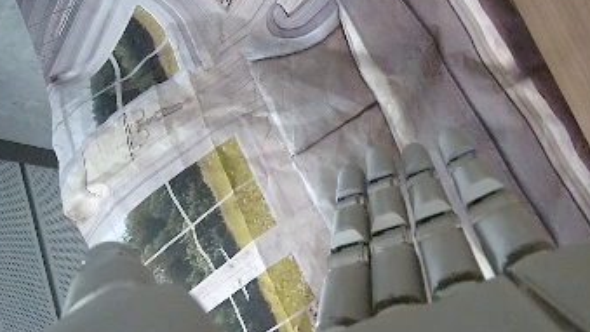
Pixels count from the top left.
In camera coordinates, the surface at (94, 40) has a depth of 85.0 cm.
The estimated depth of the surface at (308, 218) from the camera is 55.0 cm.
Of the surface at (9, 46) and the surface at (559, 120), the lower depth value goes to the surface at (559, 120).
